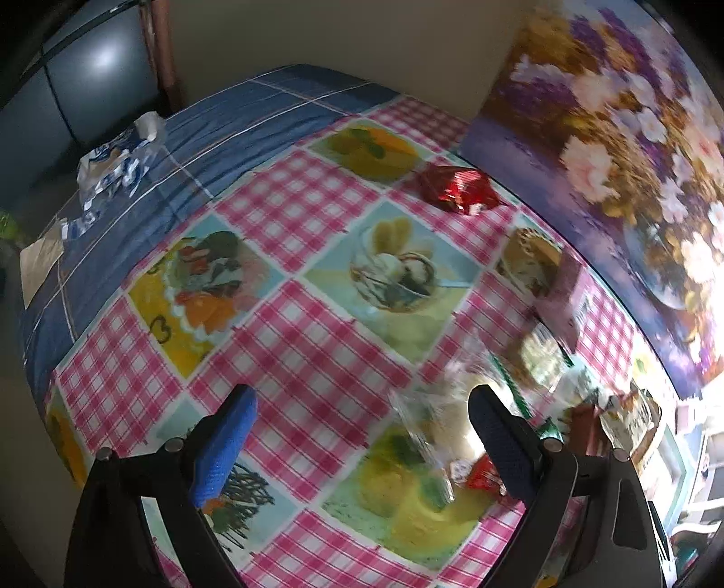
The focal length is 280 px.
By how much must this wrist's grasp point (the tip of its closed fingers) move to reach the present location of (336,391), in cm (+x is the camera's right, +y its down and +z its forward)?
(-1.7, 2.2, 5.7)

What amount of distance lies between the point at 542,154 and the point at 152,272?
1.437 ft

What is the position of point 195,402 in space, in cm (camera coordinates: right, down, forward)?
(-12.2, 6.7, 17.0)

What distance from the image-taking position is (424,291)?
22.5 centimetres

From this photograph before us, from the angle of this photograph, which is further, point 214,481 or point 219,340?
point 219,340

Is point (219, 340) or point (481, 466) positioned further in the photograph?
point (219, 340)

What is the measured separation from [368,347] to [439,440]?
0.280 feet

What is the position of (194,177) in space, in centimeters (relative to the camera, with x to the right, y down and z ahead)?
(-19.2, -15.4, 25.2)

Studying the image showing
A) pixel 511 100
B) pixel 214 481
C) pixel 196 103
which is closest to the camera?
pixel 214 481

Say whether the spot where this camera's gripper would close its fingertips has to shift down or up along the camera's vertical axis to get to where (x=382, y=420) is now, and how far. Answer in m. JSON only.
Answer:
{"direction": "down", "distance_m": 0.042}

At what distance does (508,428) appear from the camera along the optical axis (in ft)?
0.257

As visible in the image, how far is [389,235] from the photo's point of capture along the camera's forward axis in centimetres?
24.3

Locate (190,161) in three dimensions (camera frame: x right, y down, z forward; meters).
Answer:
(-0.215, -0.188, 0.264)

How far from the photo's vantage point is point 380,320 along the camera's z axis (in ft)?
0.693

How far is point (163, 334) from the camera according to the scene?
7.30 inches

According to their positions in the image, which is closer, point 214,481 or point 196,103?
point 214,481

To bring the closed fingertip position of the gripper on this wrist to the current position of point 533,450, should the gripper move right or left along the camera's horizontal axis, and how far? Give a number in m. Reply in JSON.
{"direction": "right", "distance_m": 0.053}

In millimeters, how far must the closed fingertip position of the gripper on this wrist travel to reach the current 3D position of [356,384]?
63

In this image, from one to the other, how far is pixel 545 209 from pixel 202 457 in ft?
1.279

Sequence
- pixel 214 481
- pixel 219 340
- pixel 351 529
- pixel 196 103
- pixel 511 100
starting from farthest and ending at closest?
pixel 196 103 > pixel 511 100 > pixel 219 340 > pixel 351 529 > pixel 214 481

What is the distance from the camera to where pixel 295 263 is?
22.2 cm

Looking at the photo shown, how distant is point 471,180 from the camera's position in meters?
0.237

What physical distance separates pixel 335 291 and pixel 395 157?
0.191 meters

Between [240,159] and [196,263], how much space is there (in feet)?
0.481

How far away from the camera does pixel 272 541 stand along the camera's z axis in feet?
0.451

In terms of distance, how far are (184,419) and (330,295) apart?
0.492ft

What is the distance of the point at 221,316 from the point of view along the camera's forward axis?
198 millimetres
